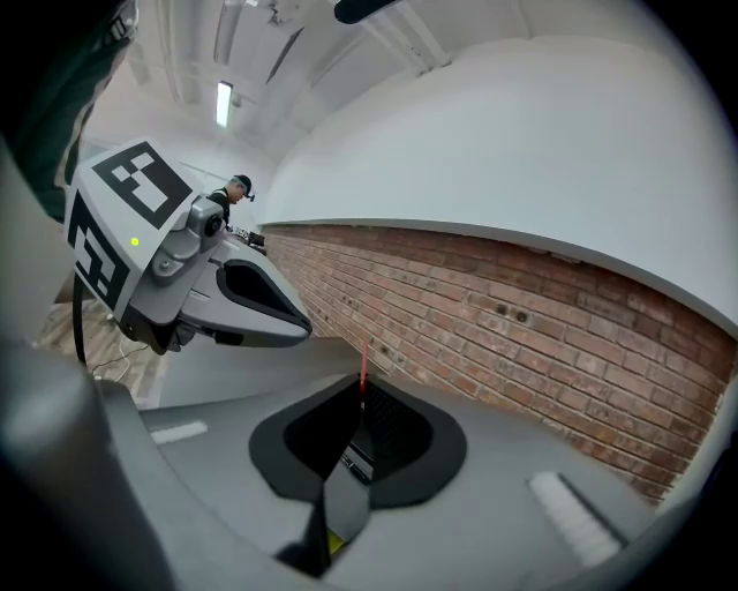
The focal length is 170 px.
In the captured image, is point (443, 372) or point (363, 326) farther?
point (363, 326)

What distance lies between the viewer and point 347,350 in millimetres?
837

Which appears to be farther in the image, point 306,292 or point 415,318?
point 306,292

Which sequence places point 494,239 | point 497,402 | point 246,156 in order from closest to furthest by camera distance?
1. point 497,402
2. point 494,239
3. point 246,156

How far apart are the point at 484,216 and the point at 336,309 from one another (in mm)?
906

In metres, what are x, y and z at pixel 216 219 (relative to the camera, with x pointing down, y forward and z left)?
(-0.045, 0.087, 0.099)

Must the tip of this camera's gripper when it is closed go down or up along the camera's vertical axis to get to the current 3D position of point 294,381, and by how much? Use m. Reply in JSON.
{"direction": "down", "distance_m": 0.236}

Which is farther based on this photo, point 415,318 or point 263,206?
point 263,206

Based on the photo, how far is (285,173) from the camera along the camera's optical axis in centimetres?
249.8

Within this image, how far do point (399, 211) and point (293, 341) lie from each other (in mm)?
700

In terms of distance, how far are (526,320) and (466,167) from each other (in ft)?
1.834

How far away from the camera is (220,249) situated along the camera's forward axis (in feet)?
0.351

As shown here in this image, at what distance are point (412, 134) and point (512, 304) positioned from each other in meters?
0.910

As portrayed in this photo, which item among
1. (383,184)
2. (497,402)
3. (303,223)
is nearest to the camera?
(497,402)

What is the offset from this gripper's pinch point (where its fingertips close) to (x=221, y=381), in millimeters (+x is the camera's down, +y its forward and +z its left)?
(190, 237, 376)

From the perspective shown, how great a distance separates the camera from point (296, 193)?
1726mm

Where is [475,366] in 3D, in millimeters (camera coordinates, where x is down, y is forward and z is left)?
(265, 511, -365)

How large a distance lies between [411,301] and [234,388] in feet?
2.241

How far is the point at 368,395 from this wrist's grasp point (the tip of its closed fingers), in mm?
17

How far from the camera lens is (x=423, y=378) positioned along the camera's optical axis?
62.4cm

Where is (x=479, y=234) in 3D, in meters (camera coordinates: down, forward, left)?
(-0.185, 0.527, -0.380)

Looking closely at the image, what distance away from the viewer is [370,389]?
0.095 metres

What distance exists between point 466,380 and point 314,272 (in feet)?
4.001

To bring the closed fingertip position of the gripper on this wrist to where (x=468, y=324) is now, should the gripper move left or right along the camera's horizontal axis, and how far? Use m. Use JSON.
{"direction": "right", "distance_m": 0.359}

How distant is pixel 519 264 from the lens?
0.469 metres

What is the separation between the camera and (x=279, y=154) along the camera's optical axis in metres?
2.973

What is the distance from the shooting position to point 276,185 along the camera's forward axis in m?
2.775
